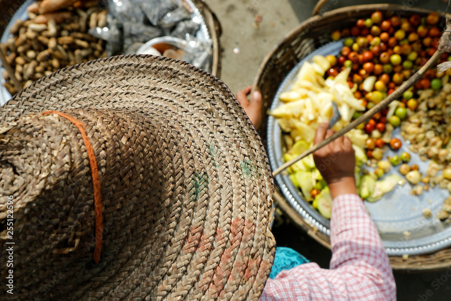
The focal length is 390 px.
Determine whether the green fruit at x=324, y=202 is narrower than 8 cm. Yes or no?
yes
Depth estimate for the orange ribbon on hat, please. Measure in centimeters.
47.0 cm
